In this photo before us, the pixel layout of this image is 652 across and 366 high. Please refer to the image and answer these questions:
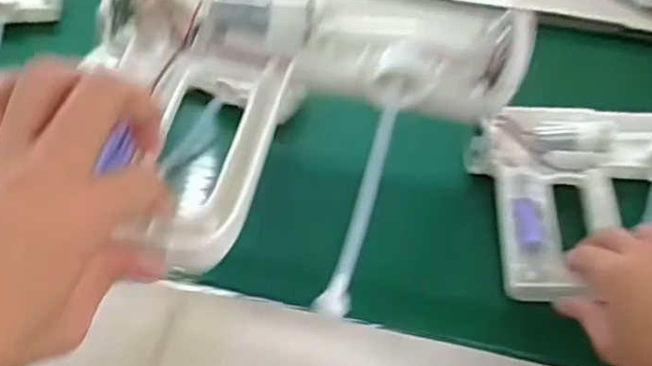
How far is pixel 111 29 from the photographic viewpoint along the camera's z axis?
33.9 centimetres

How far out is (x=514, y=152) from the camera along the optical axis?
2.039 ft

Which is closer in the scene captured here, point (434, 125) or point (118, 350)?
point (118, 350)

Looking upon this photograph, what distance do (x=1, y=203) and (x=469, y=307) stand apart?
42.3 centimetres

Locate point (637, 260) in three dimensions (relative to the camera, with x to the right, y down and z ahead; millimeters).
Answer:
(197, 52, 471)

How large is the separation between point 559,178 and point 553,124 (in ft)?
0.17

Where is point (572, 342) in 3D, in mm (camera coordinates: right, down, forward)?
(176, 118, 515)

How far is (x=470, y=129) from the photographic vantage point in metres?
0.64

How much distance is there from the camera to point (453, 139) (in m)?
0.64

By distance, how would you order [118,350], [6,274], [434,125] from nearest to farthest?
[6,274] → [118,350] → [434,125]

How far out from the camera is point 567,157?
0.61 m

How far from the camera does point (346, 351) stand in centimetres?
46.2

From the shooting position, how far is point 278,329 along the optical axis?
466 millimetres

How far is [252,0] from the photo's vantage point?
1.181 ft

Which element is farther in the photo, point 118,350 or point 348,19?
point 118,350

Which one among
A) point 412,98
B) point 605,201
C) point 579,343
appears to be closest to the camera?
point 412,98

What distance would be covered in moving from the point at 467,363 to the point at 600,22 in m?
0.44

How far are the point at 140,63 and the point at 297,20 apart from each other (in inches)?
3.42

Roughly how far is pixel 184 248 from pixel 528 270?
1.101 feet

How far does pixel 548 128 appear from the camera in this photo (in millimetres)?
617

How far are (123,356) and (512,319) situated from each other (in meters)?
0.30

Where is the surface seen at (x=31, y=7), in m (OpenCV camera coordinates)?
(-0.313, -0.189, 0.673)

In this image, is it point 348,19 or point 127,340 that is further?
point 127,340
